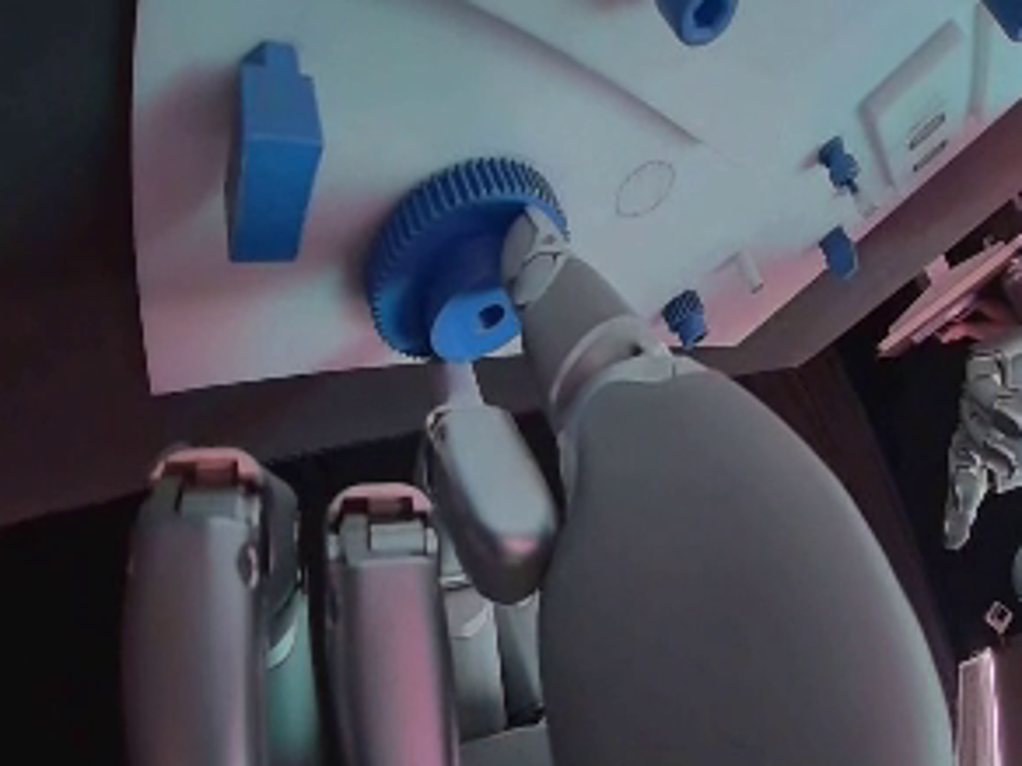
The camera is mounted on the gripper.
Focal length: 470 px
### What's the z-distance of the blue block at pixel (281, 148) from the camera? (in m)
0.055 meters.

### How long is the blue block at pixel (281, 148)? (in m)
0.031 meters.

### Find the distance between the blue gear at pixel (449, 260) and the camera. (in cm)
11.4 centimeters.

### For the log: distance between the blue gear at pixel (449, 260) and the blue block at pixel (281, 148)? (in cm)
6.0 centimeters.

